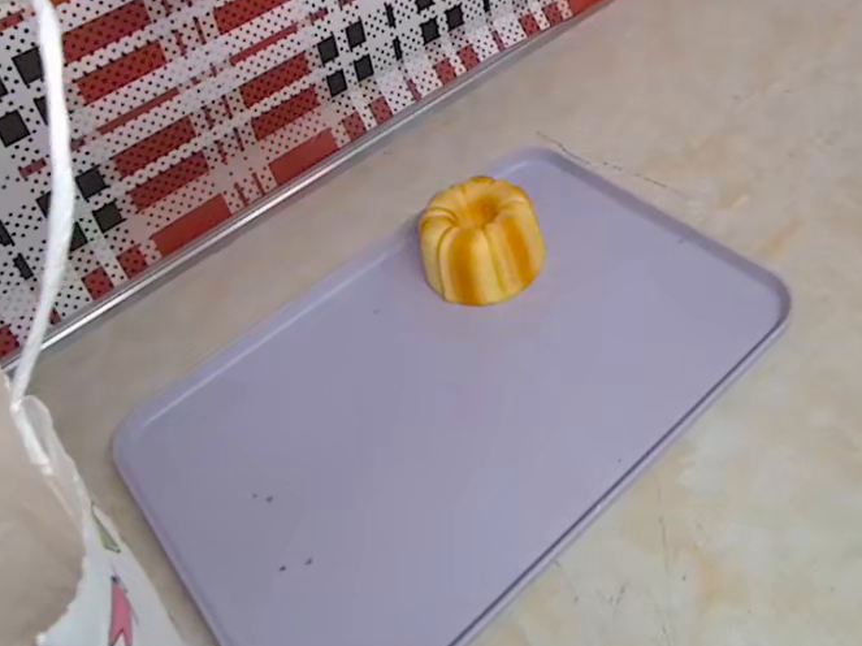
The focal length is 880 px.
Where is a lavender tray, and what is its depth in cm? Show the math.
Position in the image: (377, 464)
Opposite edges: (207, 618), (640, 202)
Size in the image = √((640 − 207)² + (618 − 202)²) = 600 px
Actual size ≈ 38.0 cm
Distance from the camera = focal length × actual size ÷ size in the image = 880 × 38.0 ÷ 600 = 55.7 cm
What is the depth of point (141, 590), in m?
0.222
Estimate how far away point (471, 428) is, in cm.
52.6
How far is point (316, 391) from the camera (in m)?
0.568
